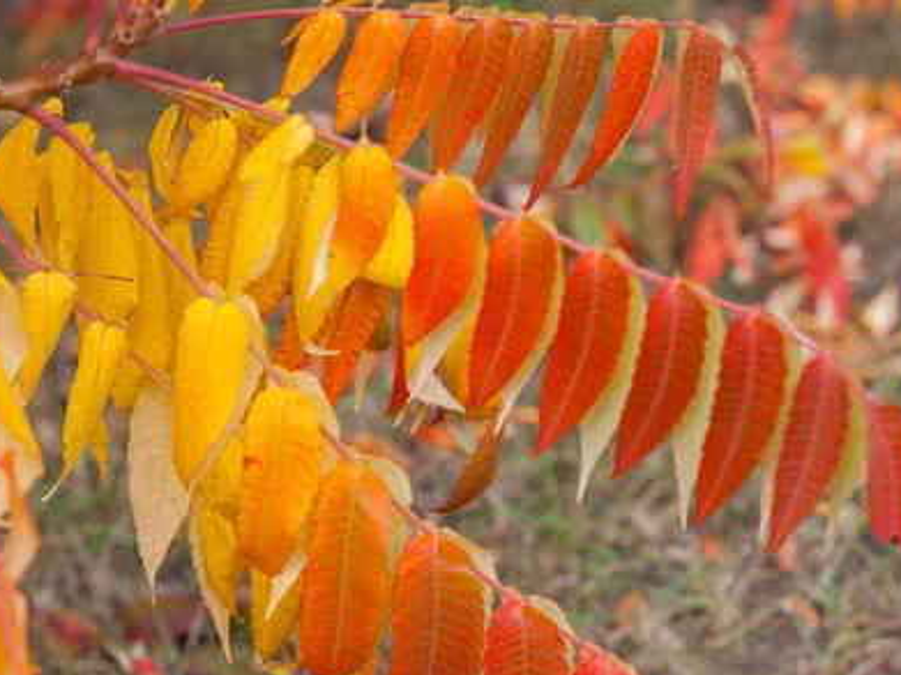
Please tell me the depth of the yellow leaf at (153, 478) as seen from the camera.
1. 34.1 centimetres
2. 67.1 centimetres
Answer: 2
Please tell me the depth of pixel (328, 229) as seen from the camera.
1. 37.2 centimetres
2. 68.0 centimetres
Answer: 2
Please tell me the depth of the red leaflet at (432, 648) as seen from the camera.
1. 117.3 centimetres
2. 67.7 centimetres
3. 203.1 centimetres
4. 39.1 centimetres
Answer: 2
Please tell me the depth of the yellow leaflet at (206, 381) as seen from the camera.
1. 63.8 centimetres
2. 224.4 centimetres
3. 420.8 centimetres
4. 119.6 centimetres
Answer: 1
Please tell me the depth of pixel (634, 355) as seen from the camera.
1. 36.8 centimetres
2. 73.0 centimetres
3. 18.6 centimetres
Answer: 2
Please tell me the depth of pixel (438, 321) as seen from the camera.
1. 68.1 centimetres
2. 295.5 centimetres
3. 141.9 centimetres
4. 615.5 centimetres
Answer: 1
